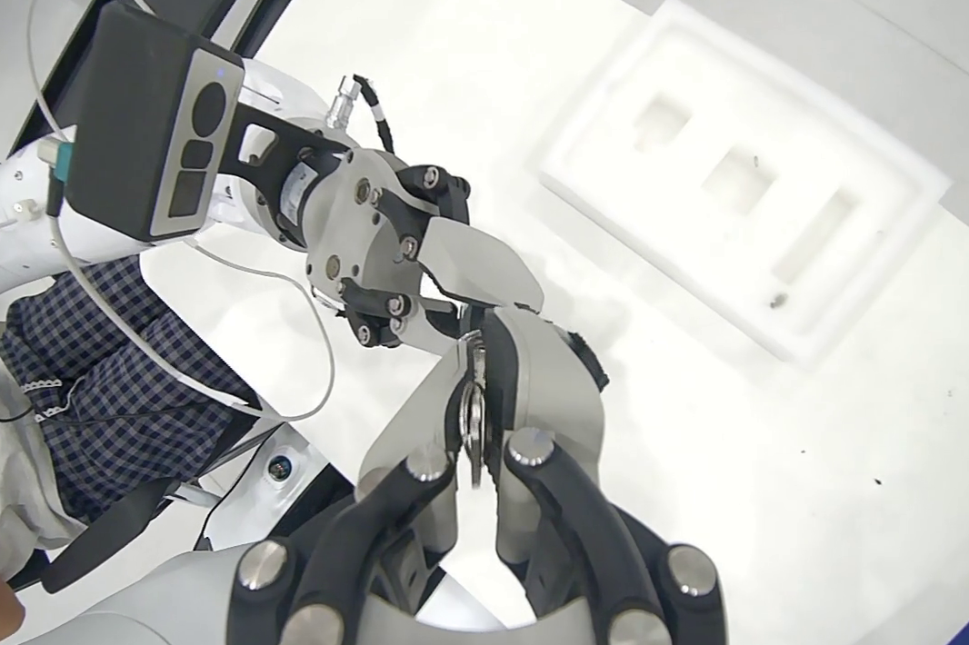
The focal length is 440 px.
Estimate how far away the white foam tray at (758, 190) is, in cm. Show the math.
Physical span ≈ 21.4 cm
Edge pixels: (671, 276), (812, 82)
Span in pixels = √((812 − 671)² + (276 − 82)²) = 240 px
Distance = focal length × physical span / span in pixels = 440 × 21.4 / 240 = 39.2 cm
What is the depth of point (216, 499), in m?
0.833
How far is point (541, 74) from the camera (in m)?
0.461
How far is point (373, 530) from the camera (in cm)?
7.2
